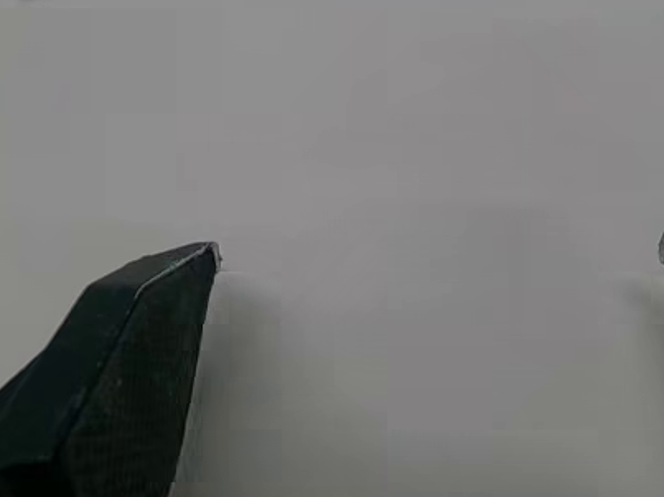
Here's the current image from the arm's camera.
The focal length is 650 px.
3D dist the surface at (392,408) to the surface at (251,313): 1 inch
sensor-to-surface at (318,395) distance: 4 inches
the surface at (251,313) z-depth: 4 inches
